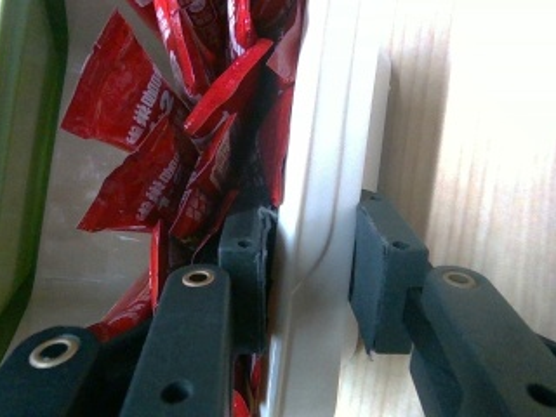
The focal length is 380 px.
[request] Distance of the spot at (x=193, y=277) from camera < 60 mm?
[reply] No.
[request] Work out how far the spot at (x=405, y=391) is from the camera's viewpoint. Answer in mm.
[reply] That's 110 mm.
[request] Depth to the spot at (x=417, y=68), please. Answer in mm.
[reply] 139 mm, roughly.
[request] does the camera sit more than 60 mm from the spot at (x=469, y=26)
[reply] Yes.
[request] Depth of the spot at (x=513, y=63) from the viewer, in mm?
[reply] It's 108 mm away.
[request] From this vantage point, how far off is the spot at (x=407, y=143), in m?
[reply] Its depth is about 0.139 m.
